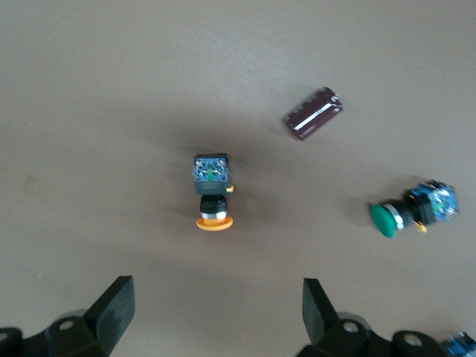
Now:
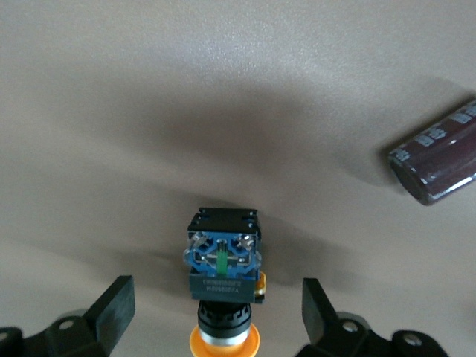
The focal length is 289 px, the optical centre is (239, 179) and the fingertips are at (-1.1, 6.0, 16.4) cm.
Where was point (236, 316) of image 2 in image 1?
[218, 203]
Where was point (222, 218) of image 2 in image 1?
[209, 155]
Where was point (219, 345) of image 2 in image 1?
[211, 218]
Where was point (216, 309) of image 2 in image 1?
[209, 199]
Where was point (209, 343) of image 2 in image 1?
[206, 218]
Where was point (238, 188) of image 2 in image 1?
[216, 144]
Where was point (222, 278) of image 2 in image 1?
[210, 181]
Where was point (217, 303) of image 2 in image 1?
[209, 196]
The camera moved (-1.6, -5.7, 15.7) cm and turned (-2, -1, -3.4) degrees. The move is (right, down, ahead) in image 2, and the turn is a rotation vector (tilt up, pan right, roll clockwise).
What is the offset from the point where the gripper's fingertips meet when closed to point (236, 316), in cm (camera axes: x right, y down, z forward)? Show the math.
In image 1: (218, 203)
Lens distortion: small
Corrected for the turn = (218, 203) rotated by (2, 1, 3.4) degrees = (222, 192)
Disparity in y = 192 - 316 = -124 px
Pixels from centre = 192 - 179 = 13 px
Depth = (focal length * move down - pixels from centre * move ahead) / disparity = (289 * (-5.7) - 13 * 15.7) / (-124) = (-1647.3 - 204.1) / (-124) = -1851.4 / (-124) = 14.9 cm
Right of the camera = (x - centre x) * depth / focal length = (236 - 239) * 14.9 / 289 = -0.2 cm
Down from the camera = (y - centre y) * depth / focal length = (316 - 179) * 14.9 / 289 = 7.1 cm
Offset = (right, down, depth) - fingertips = (-0.2, 7.1, 14.9) - (-1.1, 6.0, 16.4) = (0.9, 1.1, -1.5) cm
Would closing now pinch that exact spot? yes
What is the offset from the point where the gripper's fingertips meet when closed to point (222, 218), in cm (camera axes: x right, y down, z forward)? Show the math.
In image 1: (209, 155)
Lens distortion: small
Corrected for the turn = (209, 155) rotated by (2, 1, 3.4) degrees = (216, 143)
Disparity in y = 143 - 218 = -75 px
Pixels from centre = 143 - 179 = -36 px
Depth = (focal length * move down - pixels from centre * move ahead) / disparity = (289 * (-5.7) - (-36) * 15.7) / (-75) = (-1647.3 - (-565.2)) / (-75) = -1082.1 / (-75) = 14.4 cm
Right of the camera = (x - centre x) * depth / focal length = (222 - 239) * 14.4 / 289 = -0.8 cm
Down from the camera = (y - centre y) * depth / focal length = (218 - 179) * 14.4 / 289 = 1.9 cm
Offset = (right, down, depth) - fingertips = (-0.8, 1.9, 14.4) - (-1.1, 6.0, 16.4) = (0.3, -4.1, -2.0) cm
Would closing now pinch that exact spot? no
